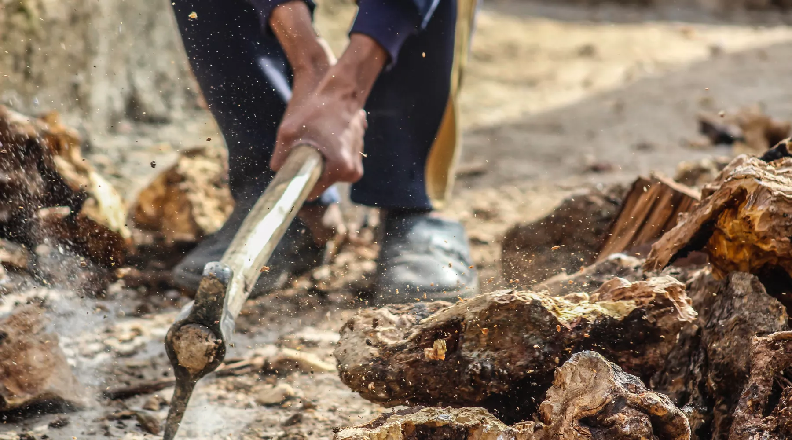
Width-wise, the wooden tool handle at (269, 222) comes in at 0.038 m.
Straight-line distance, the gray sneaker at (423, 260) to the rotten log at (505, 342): 0.365 m.
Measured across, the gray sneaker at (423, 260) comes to 0.104 m.
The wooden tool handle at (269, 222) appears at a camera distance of 0.858 m.
